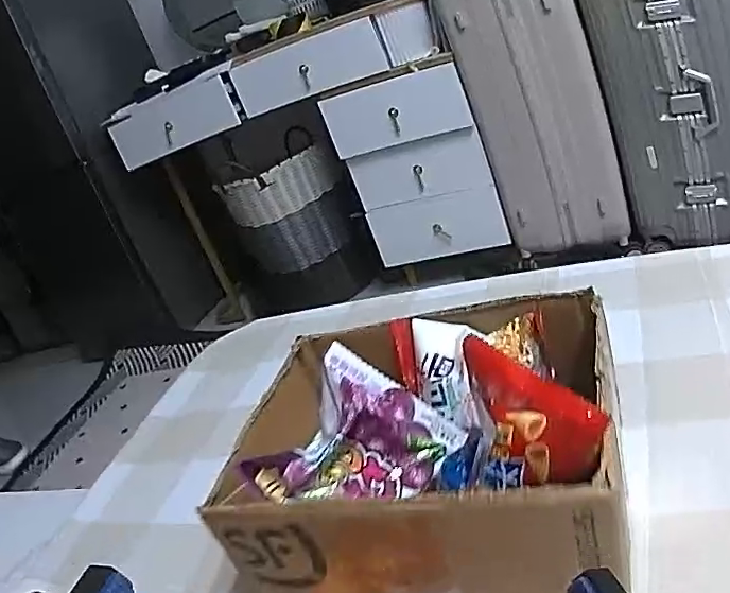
[request] is the brown cardboard box seen at (427,556) more distant from the lens than the spot at (675,369)
Reply YES or NO.
[reply] NO
[request] Is it the spot at (107,363) or the spot at (351,17) that's closer to the camera?
[reply] the spot at (351,17)
[request] depth from camera for the spot at (453,173)
[reply] 5.6 feet
[request] What is the depth value of the spot at (35,288)?
[reply] 8.8 feet
[request] Roughly how far is the spot at (532,231) from the brown cardboard box seen at (427,556) in the actual scene?
[reply] 4.9 feet
